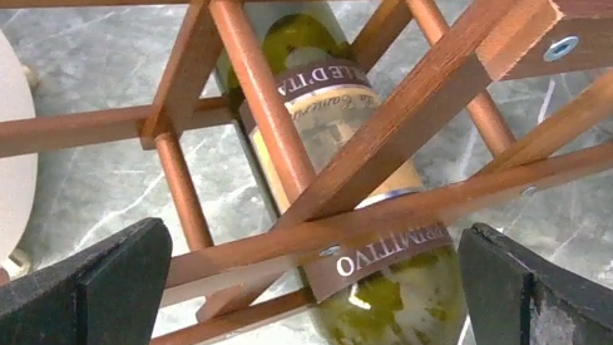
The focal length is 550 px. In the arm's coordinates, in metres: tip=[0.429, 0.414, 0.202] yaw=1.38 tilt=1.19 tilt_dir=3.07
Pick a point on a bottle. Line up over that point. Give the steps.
Bottle: at (389, 314)
Going straight down, the gripper lands at: (352, 256)
Gap right in the picture ≈ 0.002 m
Gap up in the picture ≈ -0.018 m
Picture right, in the arm's axes = (cos(yaw), sin(yaw)) = (cos(1.38), sin(1.38)) = (0.190, 0.982)
Picture up, in the arm's axes = (-sin(yaw), cos(yaw)) = (-0.982, 0.190)
Move = gap right × picture right + gap up × picture up = 0.002 × (0.190, 0.982) + (-0.018) × (-0.982, 0.190) = (0.018, -0.001) m
New position = tip + move = (0.429, 0.414) + (0.018, -0.001) = (0.447, 0.413) m
Length of the move = √(0.018² + (-0.001)²) = 0.018 m
Lined up before moving (within 0.02 m)? 0.018 < 0.02, so yes
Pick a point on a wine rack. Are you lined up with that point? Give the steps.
Wine rack: at (548, 23)
Going straight down, the gripper lands at: (352, 256)
Gap right in the picture ≈ 0.061 m
Gap up in the picture ≈ 0.029 m
Picture right, in the arm's axes = (cos(yaw), sin(yaw)) = (cos(1.38), sin(1.38)) = (0.190, 0.982)
Picture up, in the arm's axes = (-sin(yaw), cos(yaw)) = (-0.982, 0.190)
Move = gap right × picture right + gap up × picture up = 0.061 × (0.190, 0.982) + 0.029 × (-0.982, 0.190) = (-0.017, 0.065) m
New position = tip + move = (0.429, 0.414) + (-0.017, 0.065) = (0.412, 0.479) m
Length of the move = √((-0.017)² + 0.065²) = 0.067 m
Lined up (within 0.02 m)? 0.067 ≥ 0.02, so no
